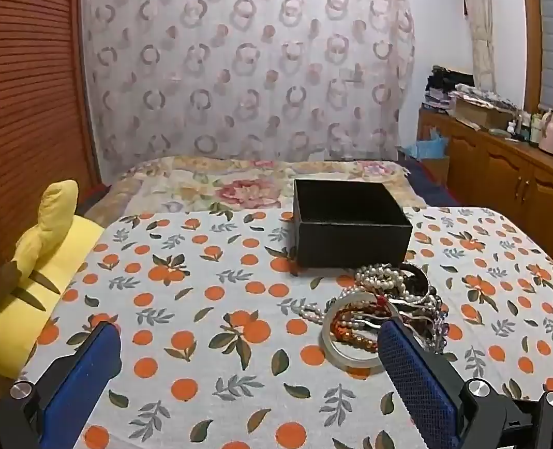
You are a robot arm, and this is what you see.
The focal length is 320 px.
1. If I'm looking through this camera, how far away is the yellow plush toy at 26,289? (Unit: centimeters)
40.4 centimetres
2. camera to the surface at 120,117 distance pls
(Unit: centimeters)
197.0 centimetres
3. does the camera sit more than 20 centimetres from the surface at 81,267
Yes or no?
Yes
4. Figure out whether the surface at 313,195 or the surface at 197,2 is nearer the camera.
The surface at 313,195
5. Need to know the nearer one: the surface at 484,49 or the surface at 314,338.
The surface at 314,338
